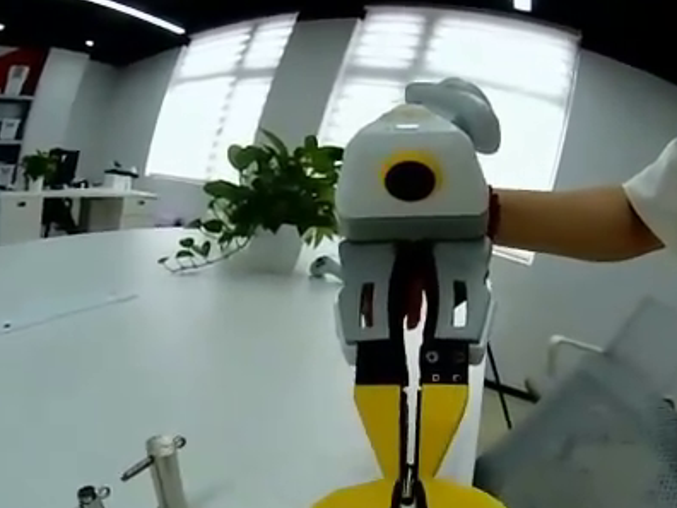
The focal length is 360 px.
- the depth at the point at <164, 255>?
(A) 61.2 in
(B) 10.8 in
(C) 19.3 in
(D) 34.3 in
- (D)
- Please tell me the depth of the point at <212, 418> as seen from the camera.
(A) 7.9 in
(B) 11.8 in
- (B)
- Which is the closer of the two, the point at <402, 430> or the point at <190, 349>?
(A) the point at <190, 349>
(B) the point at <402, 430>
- (B)
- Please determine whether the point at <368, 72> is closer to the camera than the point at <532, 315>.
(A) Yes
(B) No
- (B)
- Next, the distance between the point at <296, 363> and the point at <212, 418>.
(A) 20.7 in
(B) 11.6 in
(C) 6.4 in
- (C)
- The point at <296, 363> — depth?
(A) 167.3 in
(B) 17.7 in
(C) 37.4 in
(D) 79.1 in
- (B)
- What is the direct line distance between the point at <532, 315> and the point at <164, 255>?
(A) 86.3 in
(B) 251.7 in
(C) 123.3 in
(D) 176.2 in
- (A)
